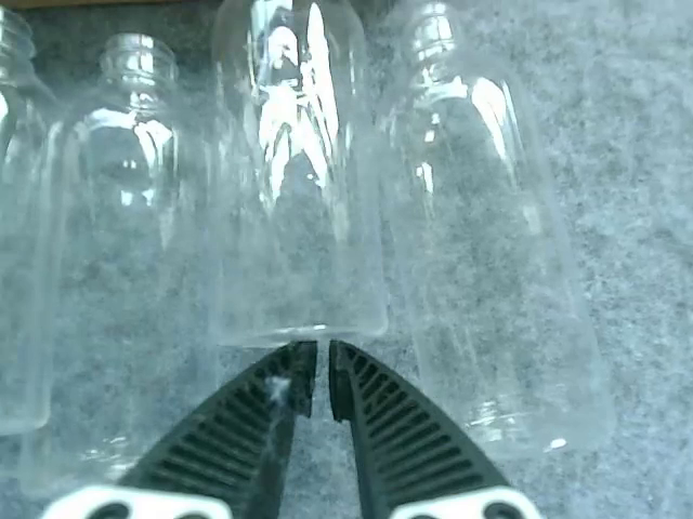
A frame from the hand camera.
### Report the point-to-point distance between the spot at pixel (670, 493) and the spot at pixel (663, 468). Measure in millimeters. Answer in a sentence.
The distance is about 7 mm.

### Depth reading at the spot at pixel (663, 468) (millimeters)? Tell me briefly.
Maybe 134 mm.

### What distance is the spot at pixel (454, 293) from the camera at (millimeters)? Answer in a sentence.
I'd say 143 mm.

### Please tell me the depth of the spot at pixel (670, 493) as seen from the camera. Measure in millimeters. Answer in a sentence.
It's roughly 133 mm from the lens.

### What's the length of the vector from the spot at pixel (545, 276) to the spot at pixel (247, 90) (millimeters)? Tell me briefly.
Straight line: 107 mm.

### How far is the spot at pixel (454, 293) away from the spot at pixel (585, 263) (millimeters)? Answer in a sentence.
They're about 40 mm apart.

